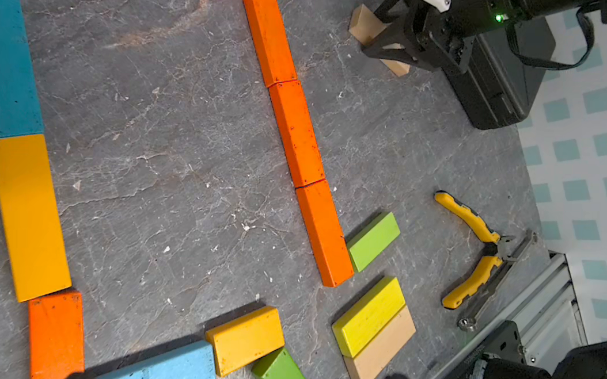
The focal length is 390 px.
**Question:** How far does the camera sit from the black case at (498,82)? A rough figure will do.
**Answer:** 52 centimeters

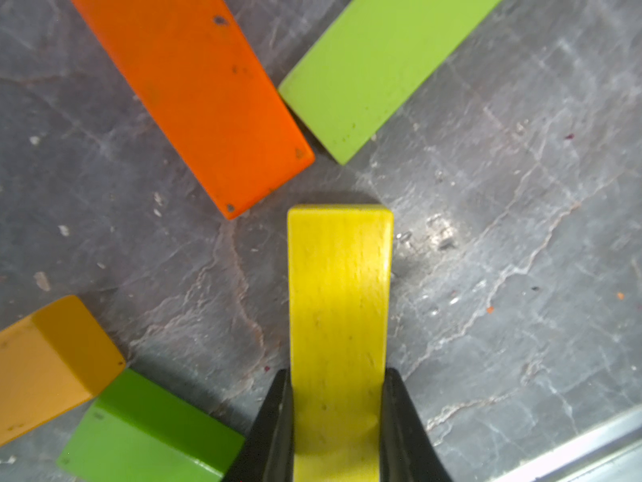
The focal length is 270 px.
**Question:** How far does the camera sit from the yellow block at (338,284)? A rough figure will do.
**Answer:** 8 centimeters

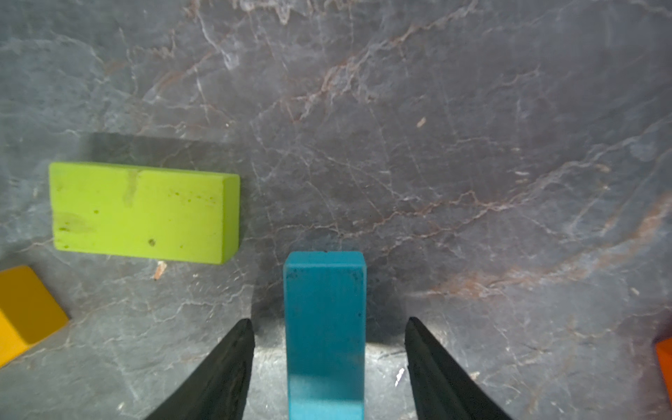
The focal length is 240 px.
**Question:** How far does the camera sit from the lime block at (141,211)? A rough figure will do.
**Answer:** 8 centimeters

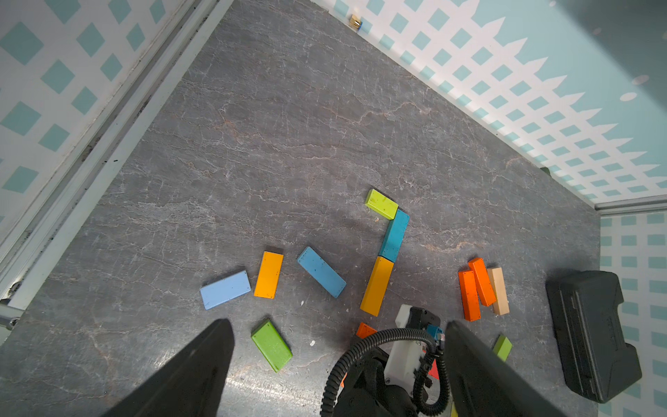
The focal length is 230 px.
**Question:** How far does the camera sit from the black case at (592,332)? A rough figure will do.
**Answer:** 52 centimeters

